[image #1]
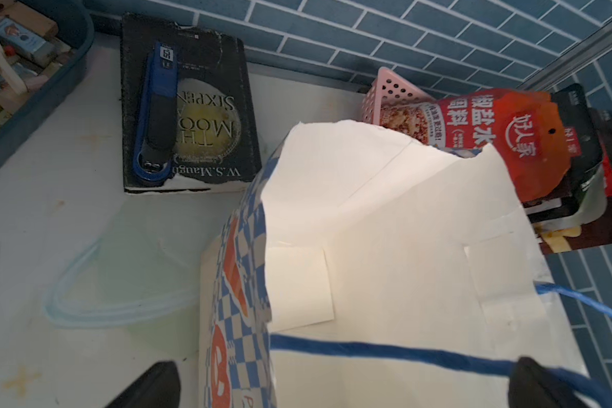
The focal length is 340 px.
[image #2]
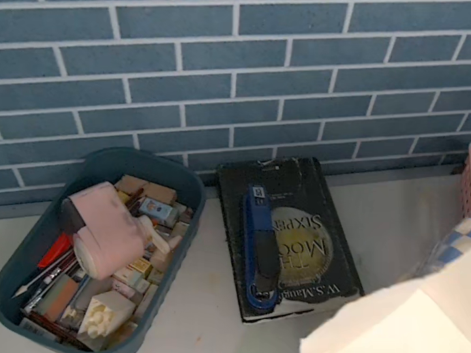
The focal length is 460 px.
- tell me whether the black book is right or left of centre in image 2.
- right
